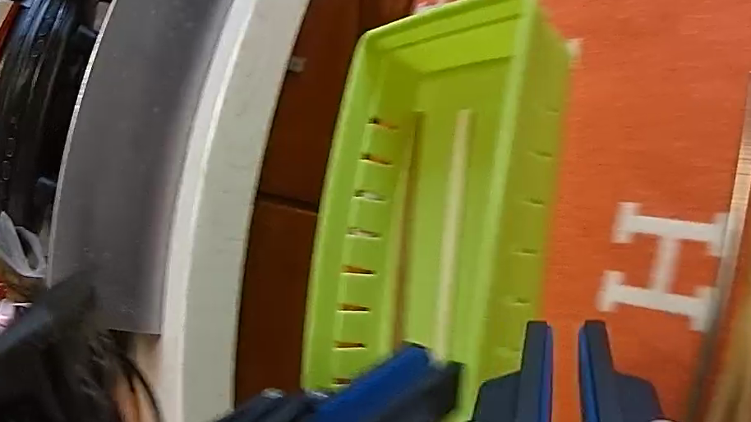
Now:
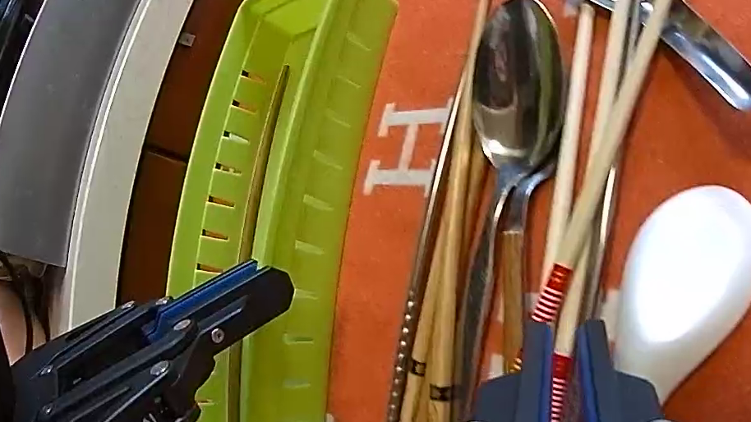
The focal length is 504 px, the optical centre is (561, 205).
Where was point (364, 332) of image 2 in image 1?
out of view
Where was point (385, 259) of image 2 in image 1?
hidden
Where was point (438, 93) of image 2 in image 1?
[699, 202]
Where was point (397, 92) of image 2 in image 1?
[636, 189]
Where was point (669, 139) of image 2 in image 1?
out of view
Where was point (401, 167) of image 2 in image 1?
[656, 287]
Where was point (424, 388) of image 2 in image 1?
out of view
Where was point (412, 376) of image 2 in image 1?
out of view
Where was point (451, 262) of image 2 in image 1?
[740, 413]
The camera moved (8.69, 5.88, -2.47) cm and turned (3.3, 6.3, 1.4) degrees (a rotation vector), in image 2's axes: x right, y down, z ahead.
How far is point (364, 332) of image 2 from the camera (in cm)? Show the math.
Same point in image 1: out of view, so can't triangulate
Estimated depth ≈ 20.4 cm
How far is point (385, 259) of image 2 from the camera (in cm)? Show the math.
Same point in image 1: hidden, so can't triangulate
Estimated depth ≈ 20.7 cm
